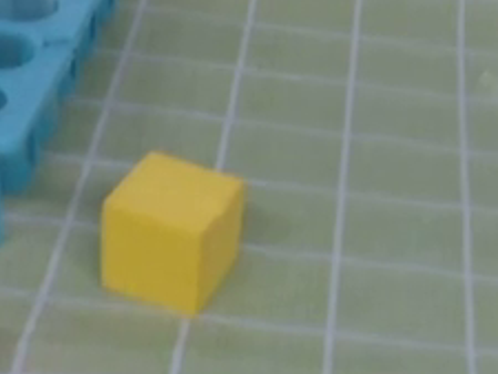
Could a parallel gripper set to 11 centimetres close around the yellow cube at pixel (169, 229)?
Yes.

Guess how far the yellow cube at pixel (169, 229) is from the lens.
Around 426 millimetres.

